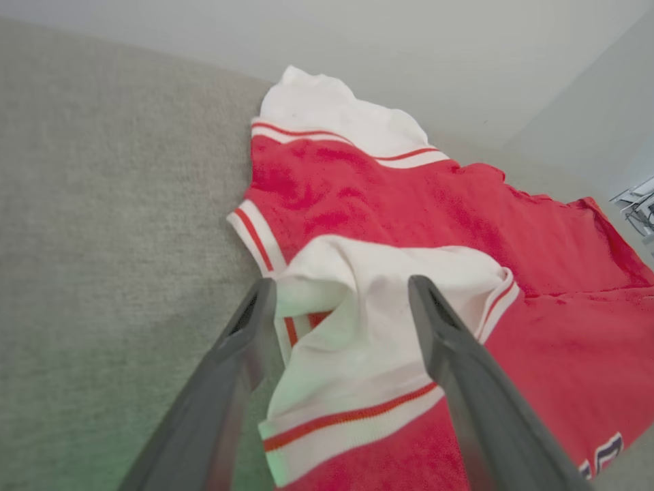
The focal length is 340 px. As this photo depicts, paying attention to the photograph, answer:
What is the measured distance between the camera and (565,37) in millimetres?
458

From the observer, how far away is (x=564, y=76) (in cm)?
52.1

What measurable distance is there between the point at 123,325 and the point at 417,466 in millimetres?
144

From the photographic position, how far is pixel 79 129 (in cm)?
15.8

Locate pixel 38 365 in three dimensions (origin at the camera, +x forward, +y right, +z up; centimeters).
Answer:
(13.6, -11.4, -4.8)

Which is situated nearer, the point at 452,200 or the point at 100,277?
the point at 100,277

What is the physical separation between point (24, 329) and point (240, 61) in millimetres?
332

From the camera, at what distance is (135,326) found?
15.5cm

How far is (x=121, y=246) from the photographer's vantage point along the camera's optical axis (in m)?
0.173

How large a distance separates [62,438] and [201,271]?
0.279ft

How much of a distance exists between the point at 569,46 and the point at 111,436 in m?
0.682

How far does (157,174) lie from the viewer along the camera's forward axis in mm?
184

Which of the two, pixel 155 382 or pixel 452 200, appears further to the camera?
pixel 452 200

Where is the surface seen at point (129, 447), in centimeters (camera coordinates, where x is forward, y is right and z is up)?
(12.9, -7.4, -7.6)

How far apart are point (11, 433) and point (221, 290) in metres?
0.092

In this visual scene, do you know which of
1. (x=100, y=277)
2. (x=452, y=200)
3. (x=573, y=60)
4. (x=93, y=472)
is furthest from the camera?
(x=573, y=60)

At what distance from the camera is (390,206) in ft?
0.753

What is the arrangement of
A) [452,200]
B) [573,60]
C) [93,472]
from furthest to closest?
1. [573,60]
2. [452,200]
3. [93,472]

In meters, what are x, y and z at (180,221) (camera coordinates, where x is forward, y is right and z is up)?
(0.189, -0.081, 0.013)

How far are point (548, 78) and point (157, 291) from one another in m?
0.643

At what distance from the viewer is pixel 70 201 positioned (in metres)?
0.152

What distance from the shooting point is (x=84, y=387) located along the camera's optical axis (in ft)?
0.446

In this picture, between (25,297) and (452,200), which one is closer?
(25,297)
